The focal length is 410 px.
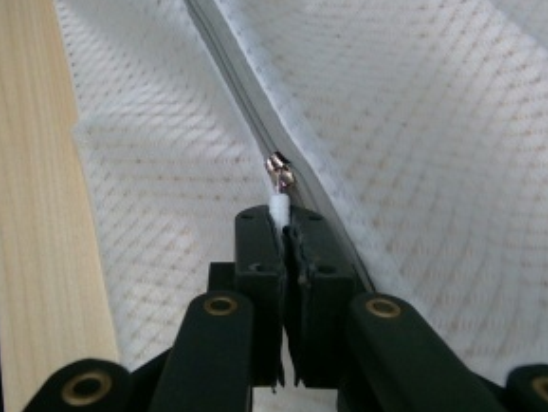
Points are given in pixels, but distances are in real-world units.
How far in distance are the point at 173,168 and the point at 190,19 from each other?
0.215 feet

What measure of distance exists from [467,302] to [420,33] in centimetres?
11.2

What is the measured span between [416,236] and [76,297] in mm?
118

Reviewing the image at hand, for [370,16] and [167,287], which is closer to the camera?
[167,287]

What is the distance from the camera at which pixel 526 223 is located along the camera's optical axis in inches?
4.85

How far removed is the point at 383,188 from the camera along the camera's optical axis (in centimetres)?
13.3

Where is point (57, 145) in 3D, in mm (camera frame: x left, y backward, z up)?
(95, -172, 27)

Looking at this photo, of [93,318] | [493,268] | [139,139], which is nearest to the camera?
[493,268]

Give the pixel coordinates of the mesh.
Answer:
(440, 143)

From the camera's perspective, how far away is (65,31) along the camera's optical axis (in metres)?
0.197

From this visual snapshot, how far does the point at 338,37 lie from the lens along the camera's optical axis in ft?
0.580

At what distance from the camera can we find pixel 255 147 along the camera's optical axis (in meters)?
0.143

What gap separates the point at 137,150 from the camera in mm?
162

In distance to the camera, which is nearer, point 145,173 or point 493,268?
point 493,268

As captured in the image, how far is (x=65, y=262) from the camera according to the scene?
151mm

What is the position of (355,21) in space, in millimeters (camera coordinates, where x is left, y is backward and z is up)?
(-34, -180, 79)

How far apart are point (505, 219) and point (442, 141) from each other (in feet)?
0.127

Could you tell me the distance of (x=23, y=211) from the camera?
161 millimetres
